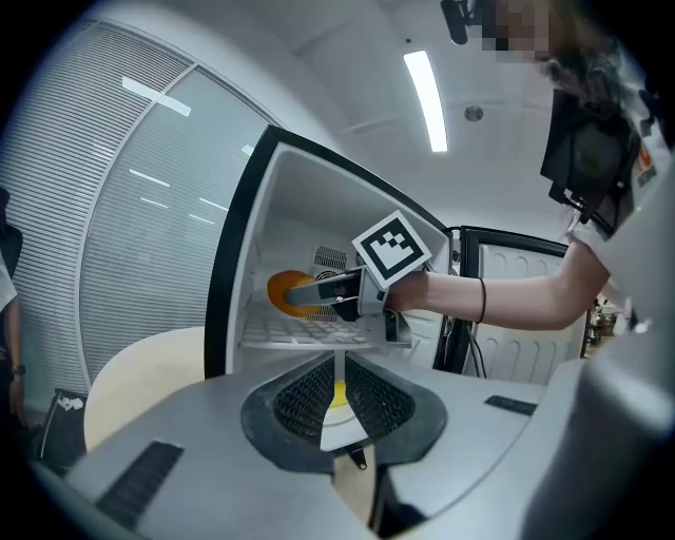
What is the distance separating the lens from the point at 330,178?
0.646 feet

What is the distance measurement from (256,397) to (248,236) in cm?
12.9

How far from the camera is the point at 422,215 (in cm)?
26.5

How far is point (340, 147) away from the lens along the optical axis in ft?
6.356

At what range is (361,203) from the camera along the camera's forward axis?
9.58 inches

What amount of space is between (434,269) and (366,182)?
9.78 inches

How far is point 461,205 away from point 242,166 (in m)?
2.873

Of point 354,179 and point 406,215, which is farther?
point 406,215

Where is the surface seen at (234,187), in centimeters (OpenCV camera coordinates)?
(-74.5, -59.9, 94.7)

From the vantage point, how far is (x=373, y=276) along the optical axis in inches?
7.14

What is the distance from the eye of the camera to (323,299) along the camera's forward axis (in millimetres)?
202

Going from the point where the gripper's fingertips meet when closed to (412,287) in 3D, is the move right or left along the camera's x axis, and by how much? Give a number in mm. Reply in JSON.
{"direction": "right", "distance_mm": 92}

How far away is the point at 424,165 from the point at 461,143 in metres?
0.749

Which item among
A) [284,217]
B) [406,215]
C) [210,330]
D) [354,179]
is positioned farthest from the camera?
[284,217]

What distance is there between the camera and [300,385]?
0.071 meters

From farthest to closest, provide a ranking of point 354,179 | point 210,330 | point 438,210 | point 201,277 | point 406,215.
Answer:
point 438,210 > point 201,277 > point 406,215 > point 354,179 > point 210,330

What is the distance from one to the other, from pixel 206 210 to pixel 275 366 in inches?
46.64

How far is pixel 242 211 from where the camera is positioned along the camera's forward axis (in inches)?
5.20

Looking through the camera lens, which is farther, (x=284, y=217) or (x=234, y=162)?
(x=234, y=162)

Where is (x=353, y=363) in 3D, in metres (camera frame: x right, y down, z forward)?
(0.010, 0.060, 0.094)

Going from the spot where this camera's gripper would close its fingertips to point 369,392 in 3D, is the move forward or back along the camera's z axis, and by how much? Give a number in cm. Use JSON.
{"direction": "back", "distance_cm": 3.2}

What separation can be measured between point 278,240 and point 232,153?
1159 millimetres

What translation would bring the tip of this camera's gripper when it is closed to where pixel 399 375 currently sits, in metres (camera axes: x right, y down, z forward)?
(0.022, 0.000, -0.041)

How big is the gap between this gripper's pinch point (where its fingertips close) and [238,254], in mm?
122

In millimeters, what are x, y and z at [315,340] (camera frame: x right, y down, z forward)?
(-34, 104, 225)

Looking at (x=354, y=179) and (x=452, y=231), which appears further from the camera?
(x=452, y=231)

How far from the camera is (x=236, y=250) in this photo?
0.130m
